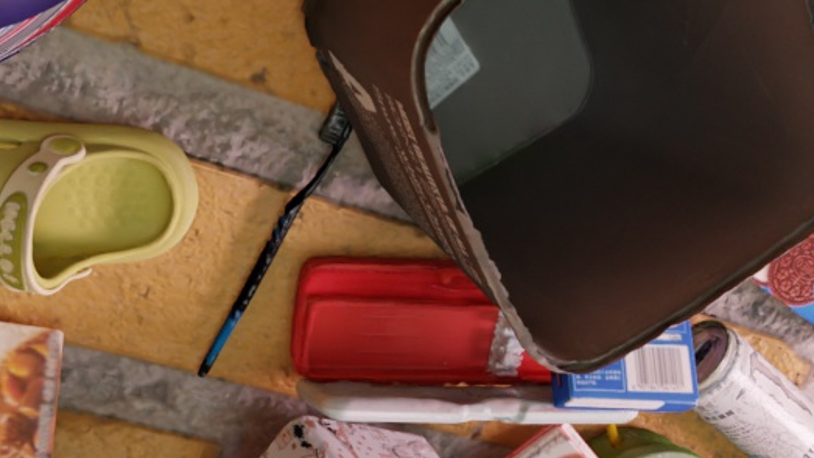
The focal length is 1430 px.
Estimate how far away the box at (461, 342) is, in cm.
84.6
